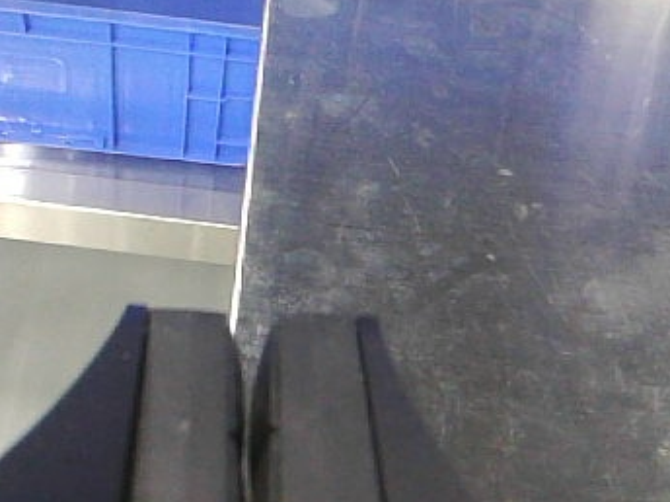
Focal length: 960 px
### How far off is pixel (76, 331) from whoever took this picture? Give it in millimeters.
1201 millimeters

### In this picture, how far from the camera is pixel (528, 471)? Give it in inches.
11.4 inches

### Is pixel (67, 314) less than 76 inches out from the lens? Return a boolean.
True

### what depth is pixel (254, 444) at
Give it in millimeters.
101 millimeters

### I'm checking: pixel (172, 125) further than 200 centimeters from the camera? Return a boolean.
False

